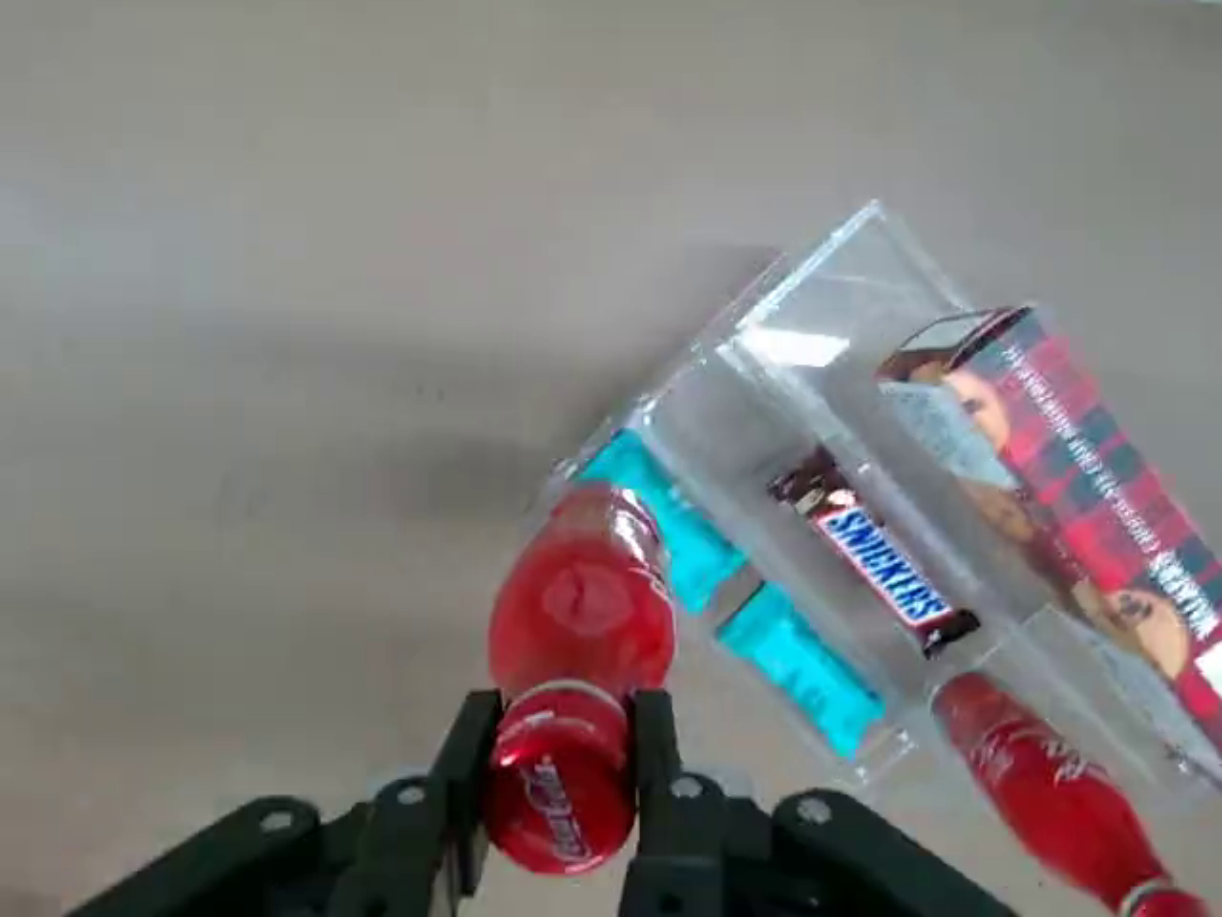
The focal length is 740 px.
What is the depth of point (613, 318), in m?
0.493
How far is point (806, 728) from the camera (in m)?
0.534
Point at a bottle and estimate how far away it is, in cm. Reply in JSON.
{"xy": [583, 612], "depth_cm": 17.2}
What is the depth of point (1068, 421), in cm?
26.1
